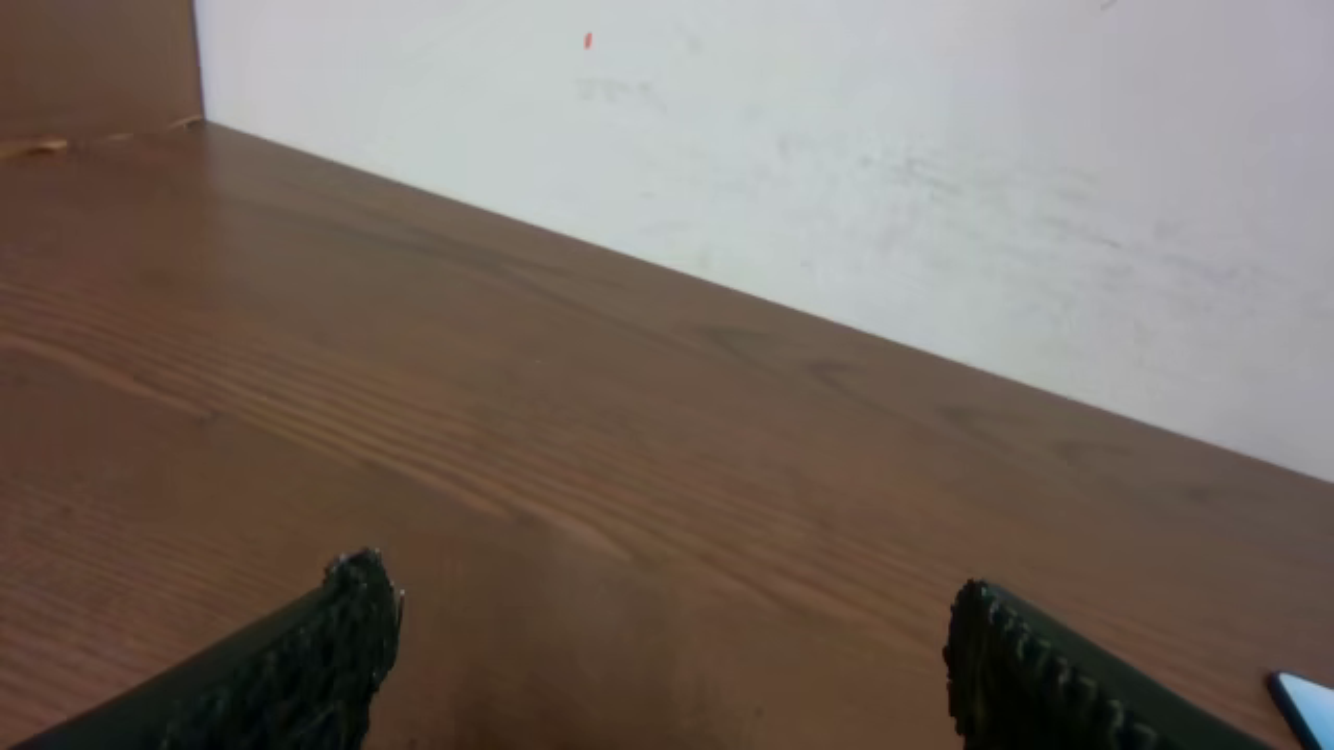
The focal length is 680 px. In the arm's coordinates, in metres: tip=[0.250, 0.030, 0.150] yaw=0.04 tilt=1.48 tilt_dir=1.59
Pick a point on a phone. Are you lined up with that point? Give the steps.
Phone: pixel (1303, 698)
Where the gripper would land if it went straight down: below the image
Gap right in the image: about 0.380 m
Gap up in the image: about 0.148 m
Image right, in the arm's axes = (cos(yaw), sin(yaw)) = (cos(0.04), sin(0.04)) = (0.999, 0.040)
Image up, in the arm's axes = (-sin(yaw), cos(yaw)) = (-0.040, 0.999)
Move = gap right * image right + gap up * image up = 0.380 * (0.999, 0.040) + 0.148 * (-0.040, 0.999) = (0.374, 0.163) m
New position = tip + move = (0.250, 0.030) + (0.374, 0.163) = (0.624, 0.193) m
Length of the move = sqrt(0.374^2 + 0.163^2) = 0.408 m
Lined up (within 0.02 m)? 0.408 >= 0.02, so no
